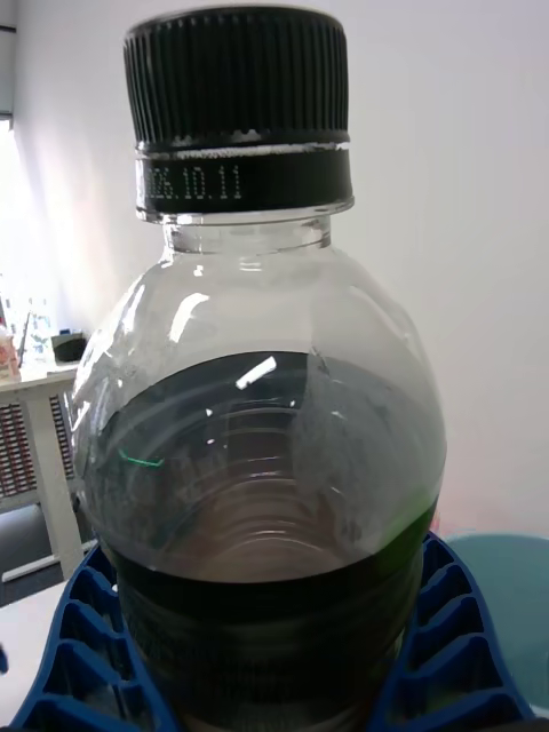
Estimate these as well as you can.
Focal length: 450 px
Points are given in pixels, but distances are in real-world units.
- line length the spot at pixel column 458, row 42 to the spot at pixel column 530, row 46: 71 mm
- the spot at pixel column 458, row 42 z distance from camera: 411 mm
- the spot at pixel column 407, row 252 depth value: 499 mm
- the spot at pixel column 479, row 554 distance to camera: 355 mm
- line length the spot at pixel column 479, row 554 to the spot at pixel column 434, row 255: 292 mm
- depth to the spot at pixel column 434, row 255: 472 mm
